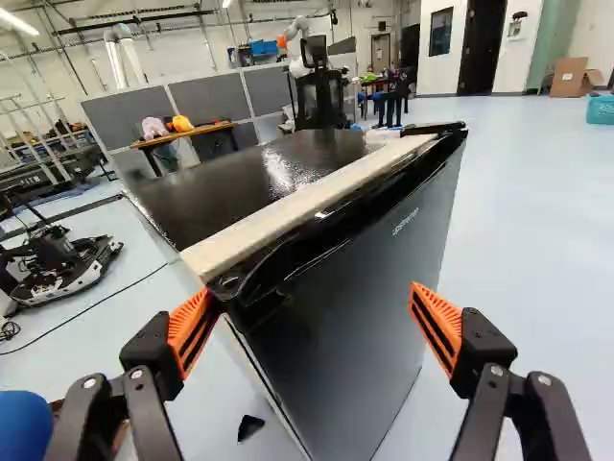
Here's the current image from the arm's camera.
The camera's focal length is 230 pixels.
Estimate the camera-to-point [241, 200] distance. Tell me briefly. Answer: Close to 25.5 cm.
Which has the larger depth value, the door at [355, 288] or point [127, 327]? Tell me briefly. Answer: Point [127, 327] is further away.
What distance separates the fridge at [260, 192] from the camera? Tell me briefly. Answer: Somewhere near 26.6 cm.
